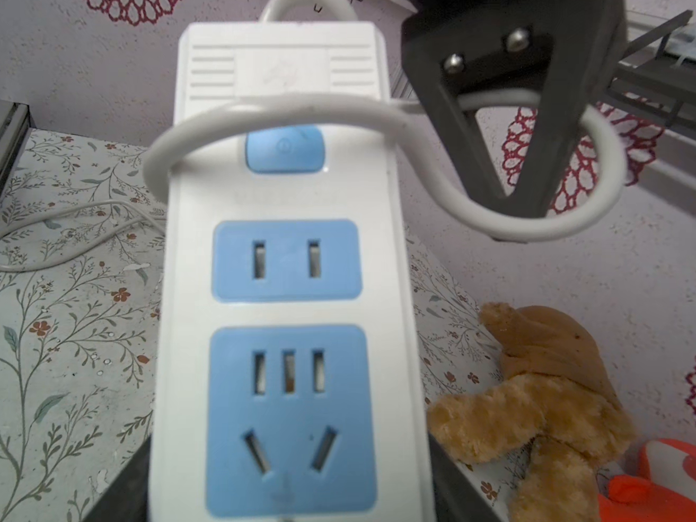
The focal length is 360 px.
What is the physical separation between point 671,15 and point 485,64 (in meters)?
0.558

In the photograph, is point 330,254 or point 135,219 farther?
point 135,219

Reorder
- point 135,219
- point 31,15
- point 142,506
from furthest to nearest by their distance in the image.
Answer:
point 31,15
point 135,219
point 142,506

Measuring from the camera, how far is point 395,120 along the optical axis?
0.280 ft

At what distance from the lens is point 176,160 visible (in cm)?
7.8

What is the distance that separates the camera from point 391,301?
0.282ft

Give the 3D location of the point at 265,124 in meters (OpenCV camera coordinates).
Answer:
(-0.019, -0.029, 0.077)

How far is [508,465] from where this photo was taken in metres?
0.435

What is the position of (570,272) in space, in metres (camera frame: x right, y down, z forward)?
(0.333, 0.014, 0.609)

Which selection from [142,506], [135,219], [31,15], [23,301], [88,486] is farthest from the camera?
[31,15]

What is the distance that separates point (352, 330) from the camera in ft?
0.272

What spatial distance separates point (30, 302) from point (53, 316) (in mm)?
28

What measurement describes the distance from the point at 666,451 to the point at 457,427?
25.0cm

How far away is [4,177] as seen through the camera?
405 mm

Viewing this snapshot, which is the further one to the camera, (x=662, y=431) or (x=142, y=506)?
(x=662, y=431)

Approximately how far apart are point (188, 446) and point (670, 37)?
0.660 m

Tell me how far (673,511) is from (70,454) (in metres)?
0.549

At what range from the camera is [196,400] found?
0.241 feet

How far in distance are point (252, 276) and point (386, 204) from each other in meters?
0.036

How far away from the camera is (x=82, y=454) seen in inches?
9.77

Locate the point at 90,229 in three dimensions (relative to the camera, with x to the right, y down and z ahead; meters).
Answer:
(-0.329, -0.037, 0.407)

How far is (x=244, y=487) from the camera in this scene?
0.072m

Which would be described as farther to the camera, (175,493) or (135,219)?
(135,219)
